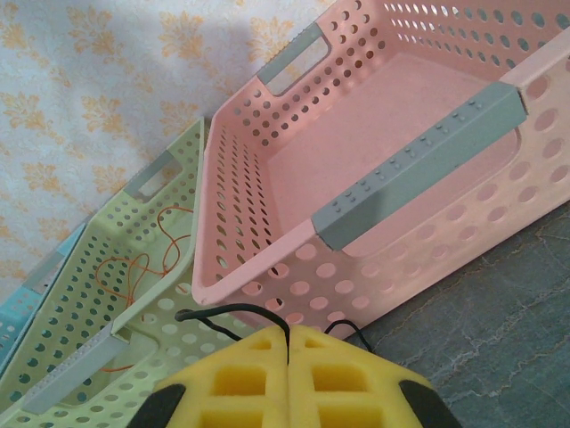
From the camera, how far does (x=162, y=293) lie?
18.3 centimetres

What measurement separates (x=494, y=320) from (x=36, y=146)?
1.729 ft

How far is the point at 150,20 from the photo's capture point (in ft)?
1.182

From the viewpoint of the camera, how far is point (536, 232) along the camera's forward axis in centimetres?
16.0

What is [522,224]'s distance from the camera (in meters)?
0.159

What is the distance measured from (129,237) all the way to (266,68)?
0.288m

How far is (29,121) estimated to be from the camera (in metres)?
0.425

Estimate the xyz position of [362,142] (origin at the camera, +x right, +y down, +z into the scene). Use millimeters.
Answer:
(64, -60, 303)

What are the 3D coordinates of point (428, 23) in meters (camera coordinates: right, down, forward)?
(0.112, -0.150, 0.277)

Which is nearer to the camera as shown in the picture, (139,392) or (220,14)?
(139,392)

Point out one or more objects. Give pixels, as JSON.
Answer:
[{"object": "black cable", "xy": [223, 309]}]

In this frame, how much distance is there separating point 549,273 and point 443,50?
0.690 feet

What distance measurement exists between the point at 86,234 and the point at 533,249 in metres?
0.451

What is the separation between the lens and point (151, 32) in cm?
36.7

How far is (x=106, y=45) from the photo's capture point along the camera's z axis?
0.374 metres

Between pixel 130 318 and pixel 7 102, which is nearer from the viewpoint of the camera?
pixel 130 318

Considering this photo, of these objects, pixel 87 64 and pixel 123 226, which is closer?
pixel 87 64

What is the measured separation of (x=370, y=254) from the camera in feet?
0.488
